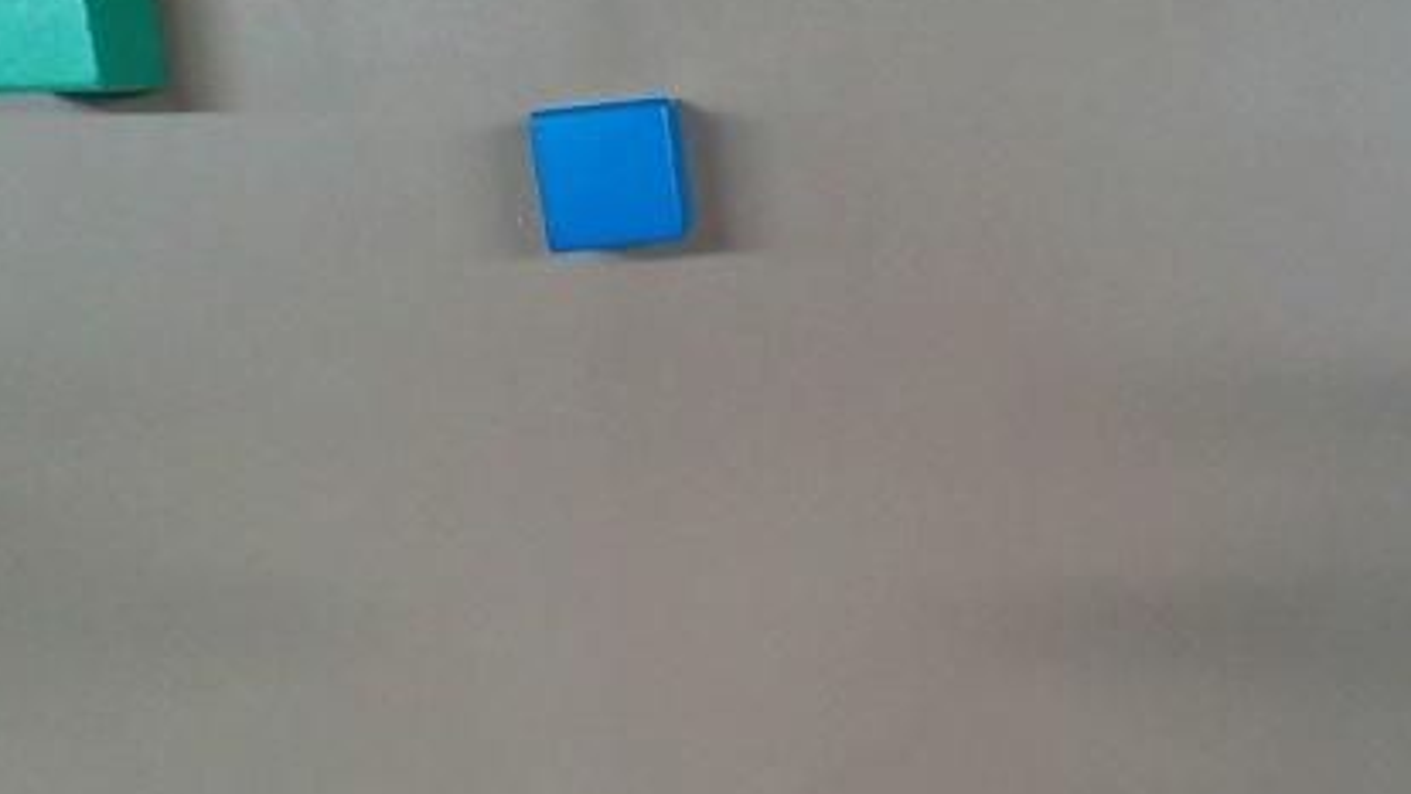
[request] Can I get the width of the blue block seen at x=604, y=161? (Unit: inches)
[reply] 2.0 inches.
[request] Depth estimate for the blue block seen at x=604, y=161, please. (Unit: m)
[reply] 0.468 meters.
